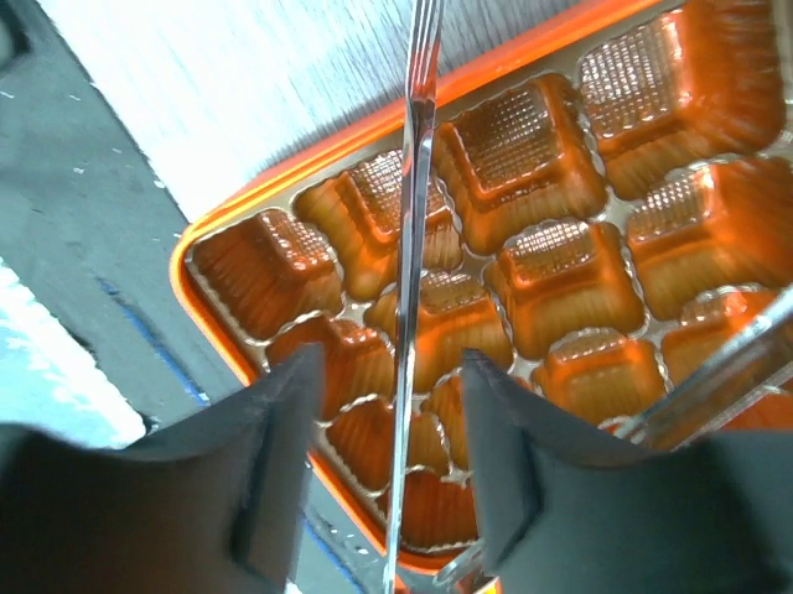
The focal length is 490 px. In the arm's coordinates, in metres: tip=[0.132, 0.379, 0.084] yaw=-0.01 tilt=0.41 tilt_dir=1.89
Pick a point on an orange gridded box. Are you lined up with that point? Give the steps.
Orange gridded box: pixel (610, 209)
Going straight down, the gripper lands at: (391, 348)
Gap right in the image ≈ 0.060 m
Gap up in the image ≈ 0.046 m
Image right, in the arm's axes = (cos(yaw), sin(yaw)) = (cos(-0.01), sin(-0.01)) = (1.000, -0.010)
Image up, in the arm's axes = (-sin(yaw), cos(yaw)) = (0.010, 1.000)
Move = gap right × image right + gap up × image up = 0.060 × (1.000, -0.010) + 0.046 × (0.010, 1.000) = (0.060, 0.045) m
New position = tip + move = (0.132, 0.379) + (0.060, 0.045) = (0.192, 0.424) m
Length of the move = √(0.060² + 0.045²) = 0.075 m
Lined up (within 0.02 m)? 0.075 ≥ 0.02, so no
